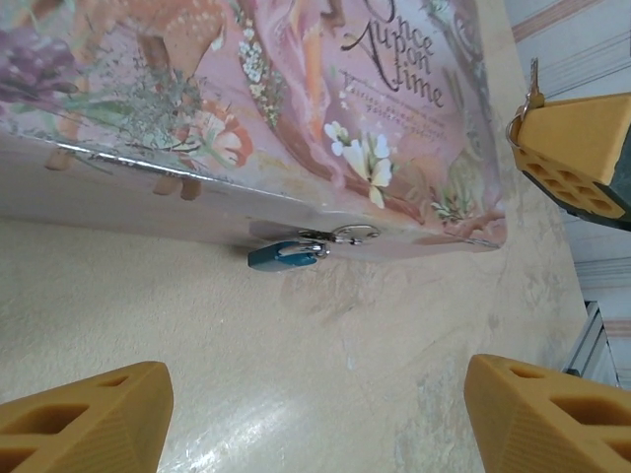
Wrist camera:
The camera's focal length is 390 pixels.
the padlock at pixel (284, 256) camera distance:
17.0 cm
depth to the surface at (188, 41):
10.2 cm
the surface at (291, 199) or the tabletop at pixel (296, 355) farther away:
the tabletop at pixel (296, 355)
